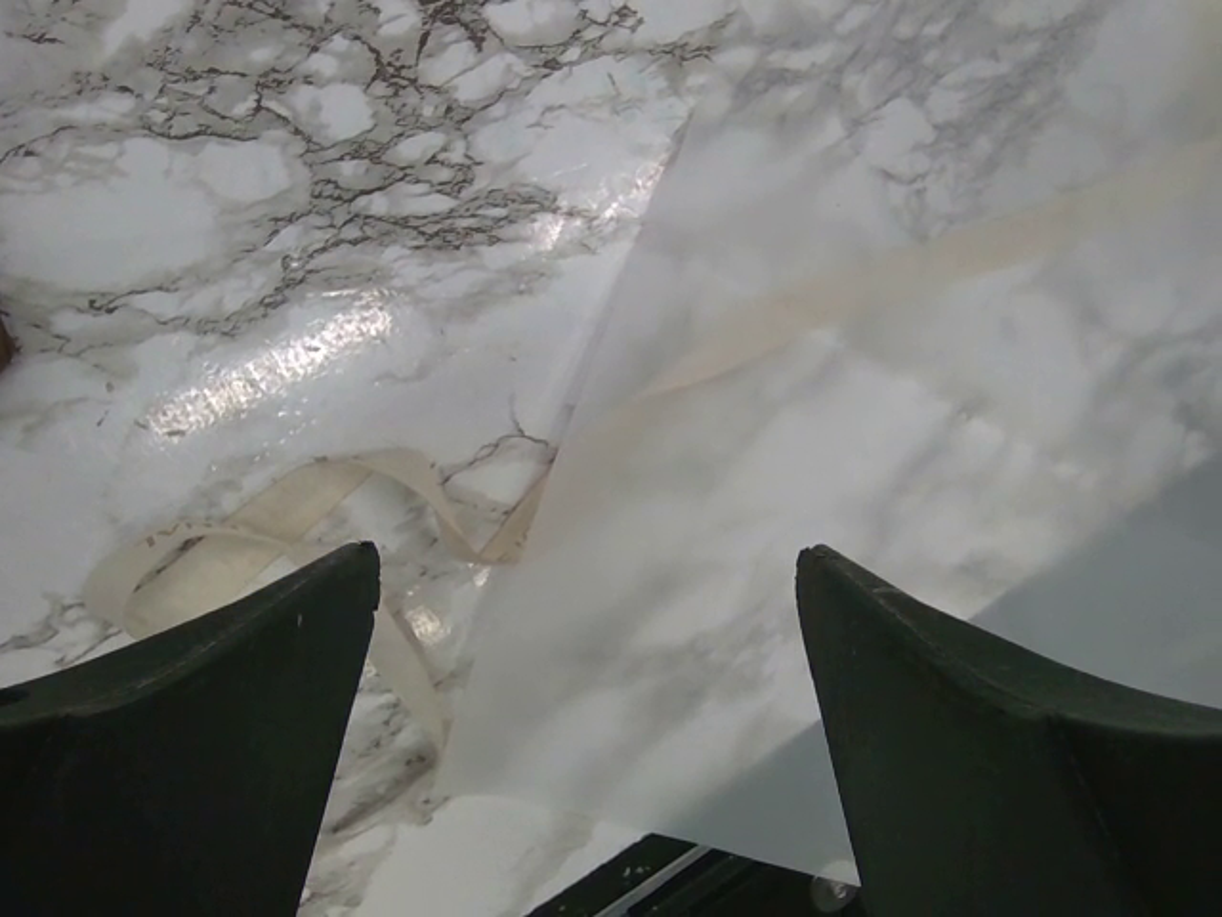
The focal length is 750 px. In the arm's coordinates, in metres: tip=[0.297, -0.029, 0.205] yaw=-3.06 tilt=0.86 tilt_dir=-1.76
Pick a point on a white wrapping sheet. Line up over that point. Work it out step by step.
White wrapping sheet: pixel (919, 348)
Going straight down, the gripper lands at: (474, 486)
Offset right in the picture ≈ 0.231 m
Offset up in the picture ≈ 0.066 m
Picture right, in the arm's axes = (cos(yaw), sin(yaw)) = (cos(-3.06), sin(-3.06)) = (-0.997, -0.082)
Picture up, in the arm's axes = (-sin(yaw), cos(yaw)) = (0.082, -0.997)
Move = offset right × picture right + offset up × picture up = 0.231 × (-0.997, -0.082) + 0.066 × (0.082, -0.997) = (-0.225, -0.085) m
Target = tip + move = (0.297, -0.029) + (-0.225, -0.085) = (0.072, -0.114) m
Length of the move = √((-0.225)² + (-0.085)²) = 0.241 m
Already lined up (within 0.02 m)? 0.241 ≥ 0.02, so no
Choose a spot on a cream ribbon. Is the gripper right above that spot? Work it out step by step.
Cream ribbon: pixel (210, 574)
Going straight down, the gripper lands at: (474, 486)
Offset right in the picture ≈ -0.106 m
Offset up in the picture ≈ -0.032 m
Picture right, in the arm's axes = (cos(yaw), sin(yaw)) = (cos(-3.06), sin(-3.06)) = (-0.997, -0.082)
Picture up, in the arm's axes = (-sin(yaw), cos(yaw)) = (0.082, -0.997)
Move = offset right × picture right + offset up × picture up = -0.106 × (-0.997, -0.082) + (-0.032) × (0.082, -0.997) = (0.103, 0.041) m
Target = tip + move = (0.297, -0.029) + (0.103, 0.041) = (0.400, 0.012) m
Length of the move = √(0.103² + 0.041²) = 0.111 m
Lined up (within 0.02 m)? 0.111 ≥ 0.02, so no
